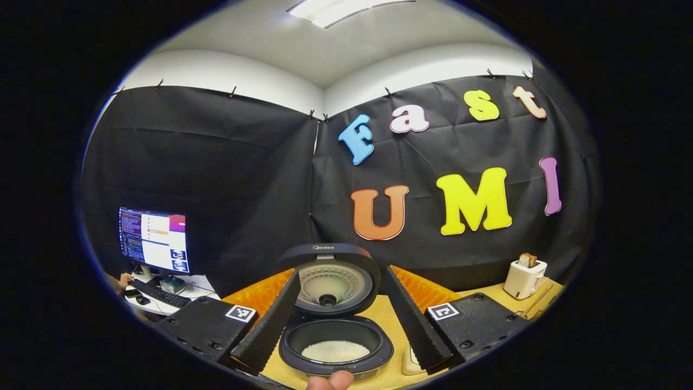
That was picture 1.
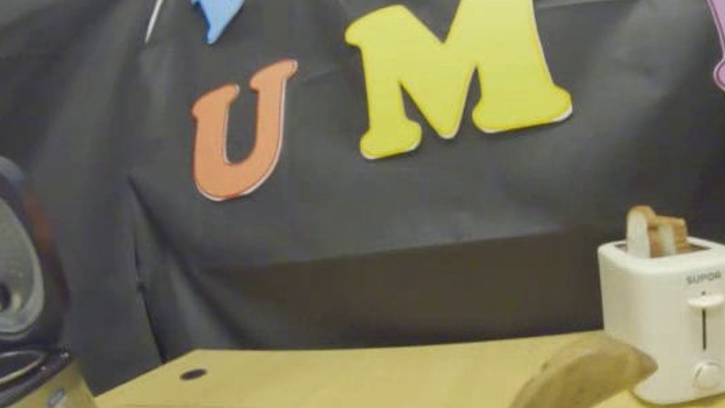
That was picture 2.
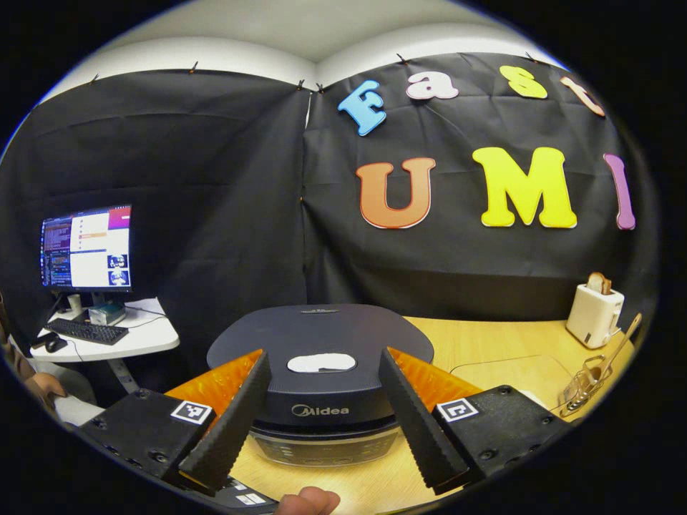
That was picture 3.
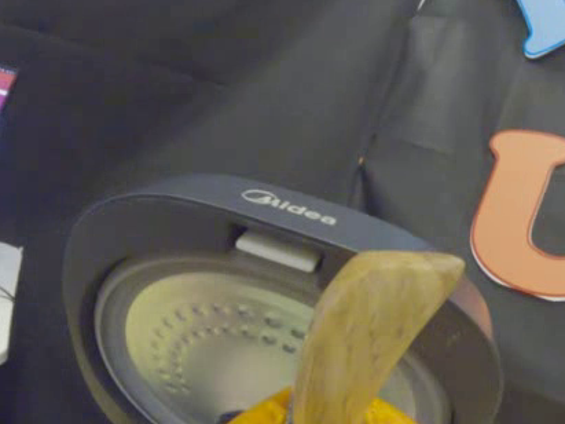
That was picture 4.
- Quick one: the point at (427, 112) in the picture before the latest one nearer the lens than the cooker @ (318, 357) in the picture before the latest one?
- no
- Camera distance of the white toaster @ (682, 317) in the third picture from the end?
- 32.7 centimeters
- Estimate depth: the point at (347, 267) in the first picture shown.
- 30.1 centimeters
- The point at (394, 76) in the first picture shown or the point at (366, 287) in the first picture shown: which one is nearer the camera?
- the point at (366, 287) in the first picture shown
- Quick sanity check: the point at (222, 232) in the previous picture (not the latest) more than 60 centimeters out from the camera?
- yes
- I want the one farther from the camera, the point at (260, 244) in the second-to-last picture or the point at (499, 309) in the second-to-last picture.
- the point at (260, 244) in the second-to-last picture
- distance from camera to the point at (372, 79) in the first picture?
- 121.2 centimeters
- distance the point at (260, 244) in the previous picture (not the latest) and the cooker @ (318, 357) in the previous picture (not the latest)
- 82.9 centimeters
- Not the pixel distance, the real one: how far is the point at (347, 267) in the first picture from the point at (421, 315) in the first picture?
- 25.0 centimeters
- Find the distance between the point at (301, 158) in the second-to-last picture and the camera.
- 99.3 centimeters
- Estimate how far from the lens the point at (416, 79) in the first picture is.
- 93.8 centimeters
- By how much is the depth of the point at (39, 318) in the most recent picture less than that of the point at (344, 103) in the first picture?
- 39.1 centimeters
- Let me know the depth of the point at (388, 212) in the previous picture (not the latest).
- 79.5 centimeters
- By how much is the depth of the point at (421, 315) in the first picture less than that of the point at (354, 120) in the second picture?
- 71.9 centimeters
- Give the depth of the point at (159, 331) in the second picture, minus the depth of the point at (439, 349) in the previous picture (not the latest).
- 58.7 centimeters
